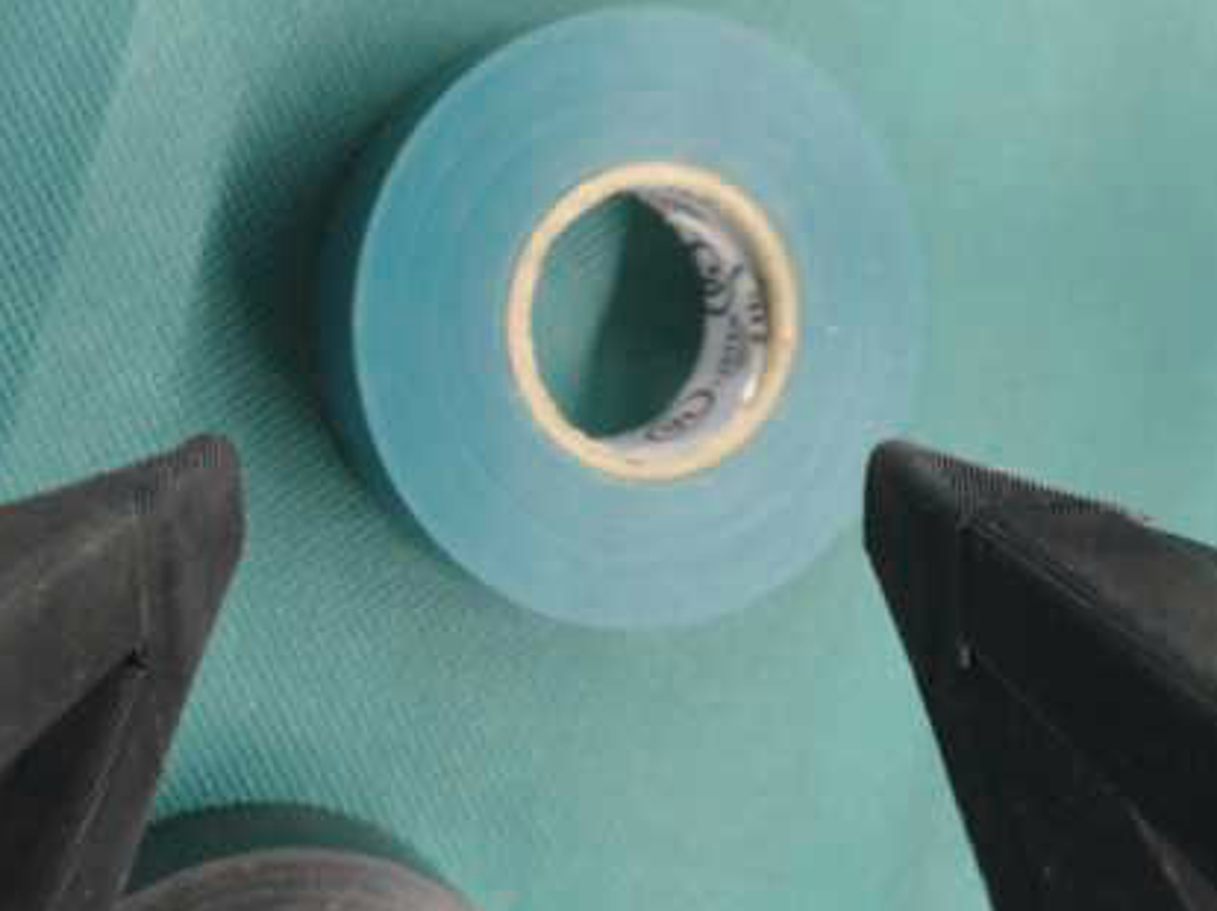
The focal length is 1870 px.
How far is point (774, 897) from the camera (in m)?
0.248
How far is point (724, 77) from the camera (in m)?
0.219
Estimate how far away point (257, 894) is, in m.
0.204
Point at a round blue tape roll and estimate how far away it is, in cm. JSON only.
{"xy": [671, 521], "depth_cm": 22.1}
